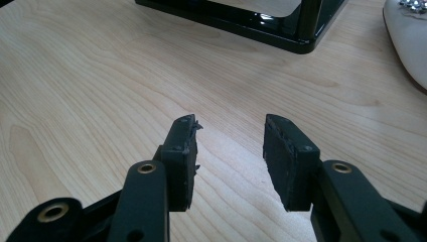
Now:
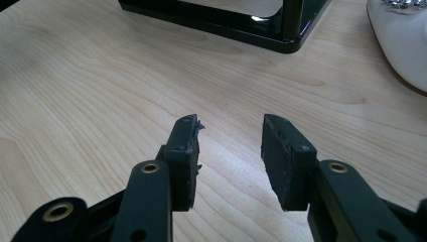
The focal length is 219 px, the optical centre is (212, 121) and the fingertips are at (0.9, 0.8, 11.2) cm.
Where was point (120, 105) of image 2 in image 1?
[133, 97]
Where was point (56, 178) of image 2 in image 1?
[69, 167]
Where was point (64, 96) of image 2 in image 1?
[77, 86]
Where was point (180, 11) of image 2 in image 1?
[194, 8]
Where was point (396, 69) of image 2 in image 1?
[411, 73]
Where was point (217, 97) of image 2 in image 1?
[230, 93]
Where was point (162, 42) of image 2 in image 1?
[176, 38]
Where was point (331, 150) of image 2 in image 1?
[344, 150]
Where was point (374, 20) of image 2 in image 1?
[390, 25]
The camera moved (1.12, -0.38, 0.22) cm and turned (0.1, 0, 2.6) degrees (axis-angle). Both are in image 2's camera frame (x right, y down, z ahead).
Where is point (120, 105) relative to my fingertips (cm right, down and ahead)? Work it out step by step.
Same point in image 1: (133, 97)
Lens distortion: small
With the camera's turn undone = (133, 97) rotated by (-0.1, 0, -2.6) degrees = (132, 101)
Disparity in x = 132 - 120 = 12 px
Pixels from centre = 132 - 212 = -80 px
Depth = (focal length * move right - pixels from centre * move ahead) / disparity = (219 * 1.12 - (-80) * 0.22) / 12 = (245.28 - (-17.6)) / 12 = 262.88 / 12 = 21.9 cm
Right of the camera = (x - centre x) * depth / focal length = (120 - 212) * 21.9 / 219 = -9.2 cm
Down from the camera = (y - centre y) * depth / focal length = (105 - 121) * 21.9 / 219 = -1.6 cm
Offset = (right, down, depth) - fingertips = (-9.2, -1.6, 21.9) - (0.9, 0.8, 11.2) = (-10.1, -2.4, 10.7) cm
Between the fingers? no
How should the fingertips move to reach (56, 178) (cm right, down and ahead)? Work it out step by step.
Same point in image 1: (69, 167)
Lens distortion: small
With the camera's turn undone = (69, 167) rotated by (-0.1, 0, -2.6) degrees = (71, 174)
Disparity in x = 71 - 56 = 15 px
Pixels from centre = 71 - 212 = -141 px
Depth = (focal length * move right - pixels from centre * move ahead) / disparity = (219 * 1.12 - (-141) * 0.22) / 15 = (245.28 - (-31.02)) / 15 = 276.3 / 15 = 18.4 cm
Right of the camera = (x - centre x) * depth / focal length = (56 - 212) * 18.4 / 219 = -13.1 cm
Down from the camera = (y - centre y) * depth / focal length = (178 - 121) * 18.4 / 219 = 4.8 cm
Offset = (right, down, depth) - fingertips = (-13.1, 4.8, 18.4) - (0.9, 0.8, 11.2) = (-14.0, 4.0, 7.2) cm
Between the fingers? no
